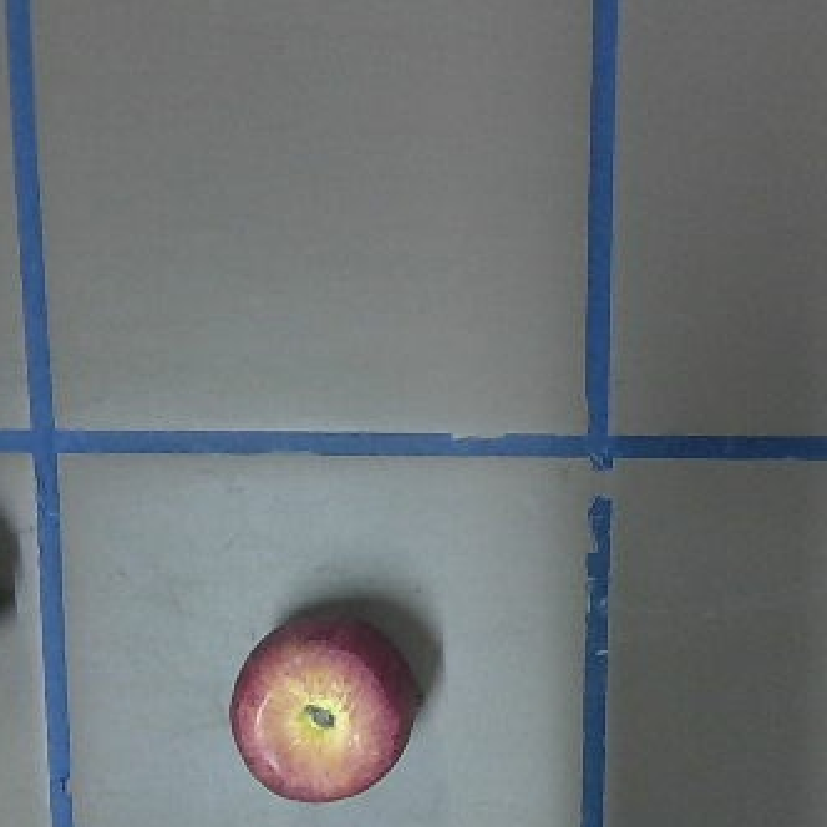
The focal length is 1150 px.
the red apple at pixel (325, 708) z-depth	455 millimetres.
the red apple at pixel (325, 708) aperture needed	77 millimetres.
